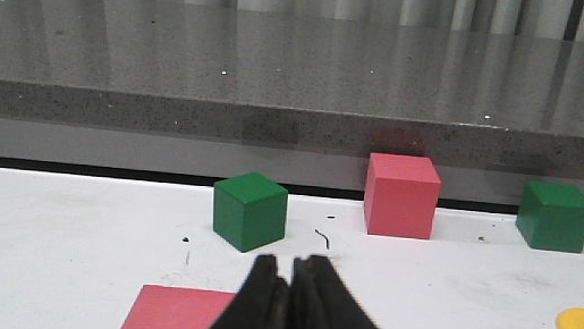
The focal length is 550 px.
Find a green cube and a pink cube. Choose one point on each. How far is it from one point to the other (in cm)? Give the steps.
Green cube: at (250, 202), depth ≈ 46.4 cm
Pink cube: at (404, 183), depth ≈ 50.4 cm
Difference across the image ≈ 13.7 cm
Depth difference = 50.4 - 46.4 = 4.0 cm
Straight-line distance = √(difference across the image² + depth difference²) = √(13.7² + 4.0²) = 14.3 cm
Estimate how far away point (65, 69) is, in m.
0.609
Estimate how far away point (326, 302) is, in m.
0.098
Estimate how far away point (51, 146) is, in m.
0.588
